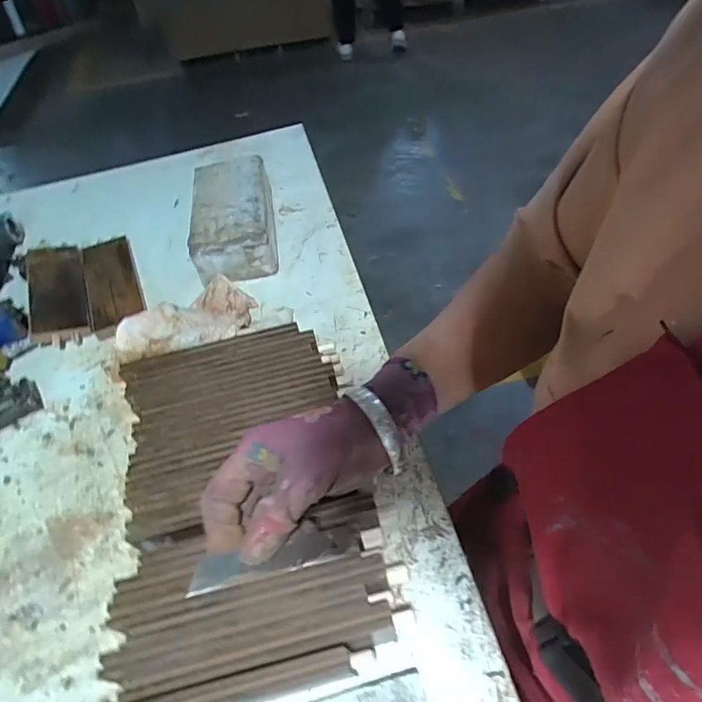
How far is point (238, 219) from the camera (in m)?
0.64
